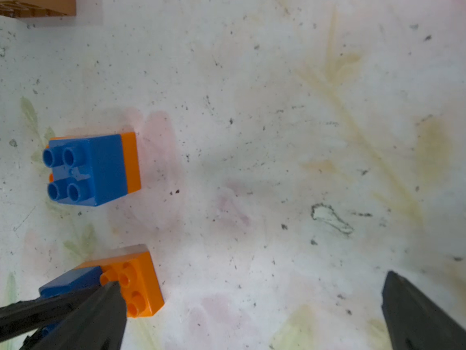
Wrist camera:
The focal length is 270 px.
If the picture were flipped upside down, would the blue square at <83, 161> be below the orange oblong brick at <130, 268>? Yes.
Counting everything to the gripper's left as seen by the camera, is the blue square one of the things counted? Yes.
